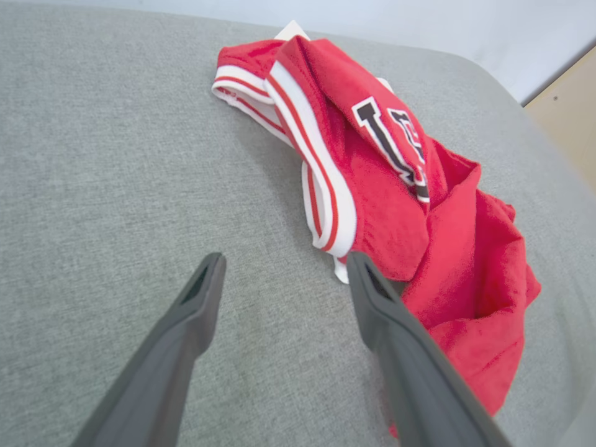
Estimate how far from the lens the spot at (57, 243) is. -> 13.3 centimetres
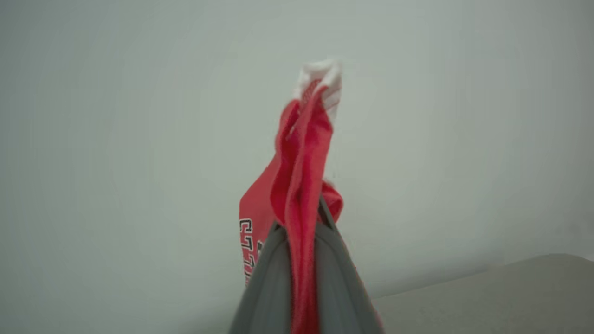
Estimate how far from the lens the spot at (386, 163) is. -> 49.5 centimetres
